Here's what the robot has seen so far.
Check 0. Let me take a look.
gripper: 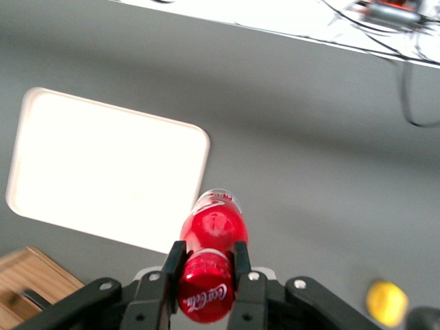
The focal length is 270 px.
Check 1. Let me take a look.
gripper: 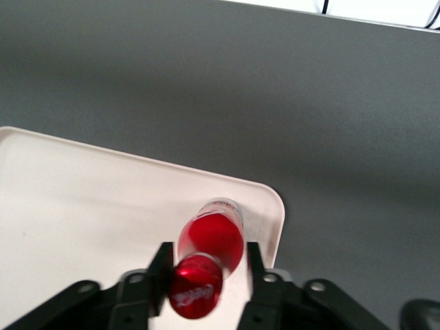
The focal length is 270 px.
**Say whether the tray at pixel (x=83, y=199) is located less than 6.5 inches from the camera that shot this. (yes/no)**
No

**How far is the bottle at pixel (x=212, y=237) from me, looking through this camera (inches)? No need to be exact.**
Somewhere near 7 inches.

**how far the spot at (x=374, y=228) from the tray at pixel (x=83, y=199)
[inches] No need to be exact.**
That's roughly 14 inches.

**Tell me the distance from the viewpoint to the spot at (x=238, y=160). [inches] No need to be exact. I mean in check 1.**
Approximately 12 inches.

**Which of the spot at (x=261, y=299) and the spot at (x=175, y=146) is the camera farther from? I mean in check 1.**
The spot at (x=175, y=146), it's more distant.

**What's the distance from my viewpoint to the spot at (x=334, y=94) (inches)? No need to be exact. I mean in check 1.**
The depth is 12 inches.

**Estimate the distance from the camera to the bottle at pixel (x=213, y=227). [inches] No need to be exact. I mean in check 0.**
Maybe 6 inches.

